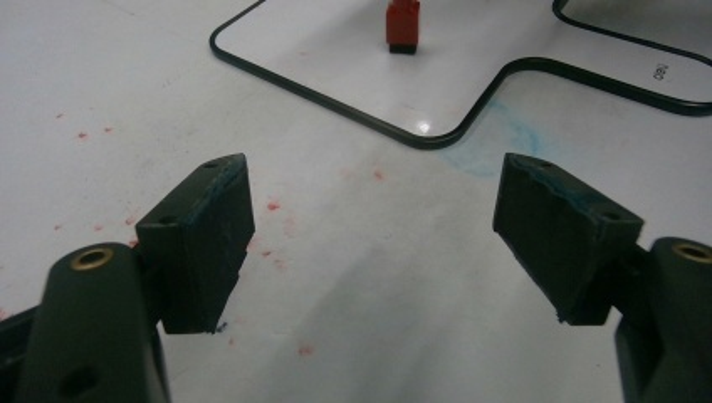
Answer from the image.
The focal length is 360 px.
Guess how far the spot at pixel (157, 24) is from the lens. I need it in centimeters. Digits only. 23.1
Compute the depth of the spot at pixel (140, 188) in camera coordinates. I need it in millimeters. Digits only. 156
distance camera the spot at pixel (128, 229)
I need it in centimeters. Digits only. 14.5
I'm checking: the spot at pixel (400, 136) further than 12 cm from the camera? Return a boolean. True
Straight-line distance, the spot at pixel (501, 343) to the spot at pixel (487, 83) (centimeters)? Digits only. 12.2
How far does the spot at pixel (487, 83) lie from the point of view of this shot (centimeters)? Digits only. 17.7
